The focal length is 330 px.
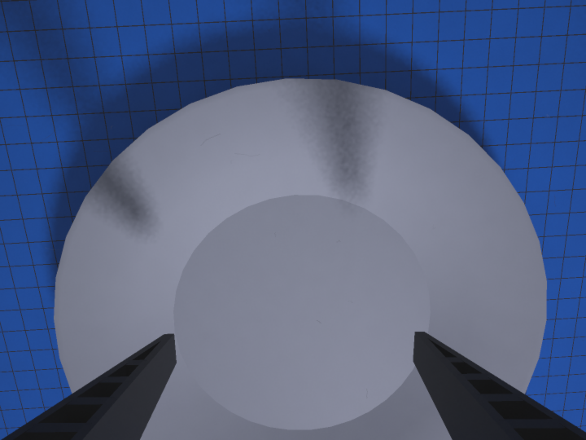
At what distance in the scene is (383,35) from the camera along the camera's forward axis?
0.526 ft

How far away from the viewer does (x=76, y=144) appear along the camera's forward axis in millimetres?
167

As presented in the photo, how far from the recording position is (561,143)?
0.570 ft

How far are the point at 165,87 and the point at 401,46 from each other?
0.12 metres

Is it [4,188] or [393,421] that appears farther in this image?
[393,421]

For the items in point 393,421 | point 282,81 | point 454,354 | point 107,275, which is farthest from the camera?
point 393,421

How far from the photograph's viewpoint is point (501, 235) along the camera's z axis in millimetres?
165

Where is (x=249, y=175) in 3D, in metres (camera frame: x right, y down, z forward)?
(-0.022, -0.022, 0.164)

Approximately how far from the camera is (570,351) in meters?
0.20

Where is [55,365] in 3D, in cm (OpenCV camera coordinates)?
(-13.9, 8.5, 19.3)

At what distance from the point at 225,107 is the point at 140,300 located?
0.11 m

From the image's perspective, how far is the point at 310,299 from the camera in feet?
0.60

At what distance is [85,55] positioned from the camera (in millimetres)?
159

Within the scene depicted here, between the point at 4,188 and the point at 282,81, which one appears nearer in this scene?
the point at 282,81

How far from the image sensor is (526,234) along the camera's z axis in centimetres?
16.2

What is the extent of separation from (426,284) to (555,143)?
9.9 centimetres

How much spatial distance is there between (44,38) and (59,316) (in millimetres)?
134

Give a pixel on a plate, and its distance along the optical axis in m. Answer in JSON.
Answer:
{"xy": [300, 264], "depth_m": 0.180}
